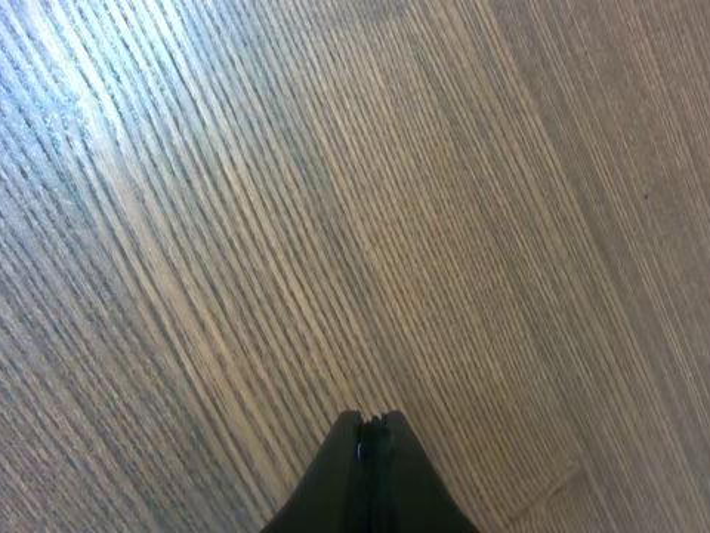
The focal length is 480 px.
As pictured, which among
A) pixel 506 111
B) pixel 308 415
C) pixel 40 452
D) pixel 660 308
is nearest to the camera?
pixel 40 452

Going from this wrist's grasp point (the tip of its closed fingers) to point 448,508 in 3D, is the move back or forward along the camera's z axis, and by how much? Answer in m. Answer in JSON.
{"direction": "back", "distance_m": 0.037}

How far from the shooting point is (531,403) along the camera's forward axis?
6.30 inches

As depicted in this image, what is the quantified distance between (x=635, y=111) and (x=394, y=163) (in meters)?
0.111

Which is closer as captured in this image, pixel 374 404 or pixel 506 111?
pixel 374 404

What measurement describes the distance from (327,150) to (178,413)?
0.262 ft

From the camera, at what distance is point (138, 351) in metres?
0.118

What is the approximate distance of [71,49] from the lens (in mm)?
114

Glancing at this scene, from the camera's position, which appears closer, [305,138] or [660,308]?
[305,138]

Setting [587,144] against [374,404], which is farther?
[587,144]

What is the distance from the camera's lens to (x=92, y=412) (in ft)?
0.373

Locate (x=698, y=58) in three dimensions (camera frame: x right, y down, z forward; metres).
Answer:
(0.149, -0.090, 0.199)

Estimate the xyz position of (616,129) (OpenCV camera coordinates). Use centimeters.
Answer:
(10.1, -5.3, 17.9)

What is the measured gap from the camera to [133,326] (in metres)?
0.117

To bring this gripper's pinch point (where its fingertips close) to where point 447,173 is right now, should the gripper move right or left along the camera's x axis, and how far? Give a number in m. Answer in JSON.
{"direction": "right", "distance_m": 0.026}

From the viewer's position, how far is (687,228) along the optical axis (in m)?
0.193

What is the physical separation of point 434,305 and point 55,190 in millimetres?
104

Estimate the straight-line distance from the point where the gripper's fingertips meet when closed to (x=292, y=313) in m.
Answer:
0.047

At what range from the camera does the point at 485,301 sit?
15.4 centimetres

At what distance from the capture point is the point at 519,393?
158 mm

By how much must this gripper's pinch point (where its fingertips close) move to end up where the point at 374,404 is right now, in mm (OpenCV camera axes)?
(2, 6, 44)

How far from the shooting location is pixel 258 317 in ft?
0.420

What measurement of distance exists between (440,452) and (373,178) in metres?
0.086

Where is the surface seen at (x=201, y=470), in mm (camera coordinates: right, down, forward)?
(-38, 51, 122)

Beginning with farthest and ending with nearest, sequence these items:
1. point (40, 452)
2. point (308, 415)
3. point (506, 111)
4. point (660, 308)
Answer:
point (660, 308)
point (506, 111)
point (308, 415)
point (40, 452)

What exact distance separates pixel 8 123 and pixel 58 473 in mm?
79

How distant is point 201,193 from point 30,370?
0.182 ft
